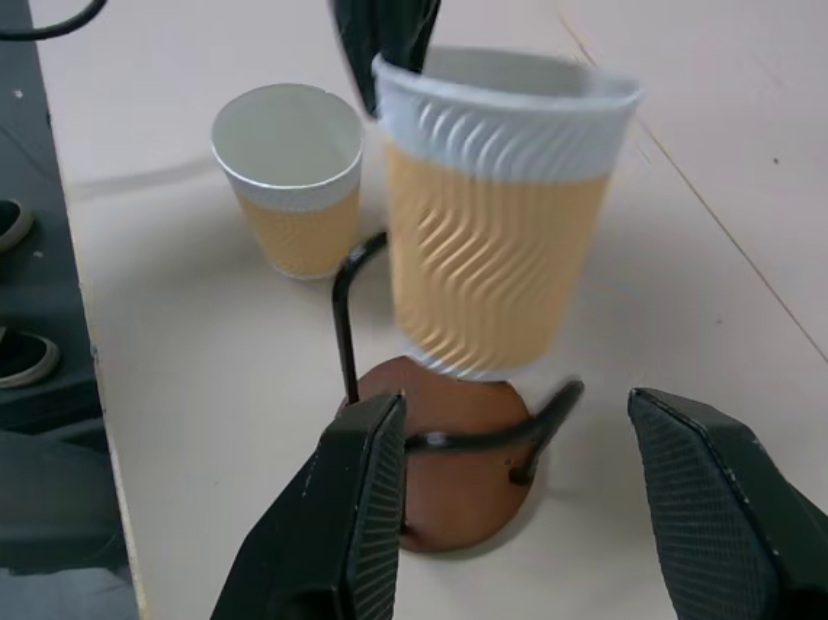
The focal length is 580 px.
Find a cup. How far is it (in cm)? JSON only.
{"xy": [288, 141], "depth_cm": 30.9}
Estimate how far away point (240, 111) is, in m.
0.28
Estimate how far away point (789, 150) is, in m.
0.44
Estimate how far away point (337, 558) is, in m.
0.06
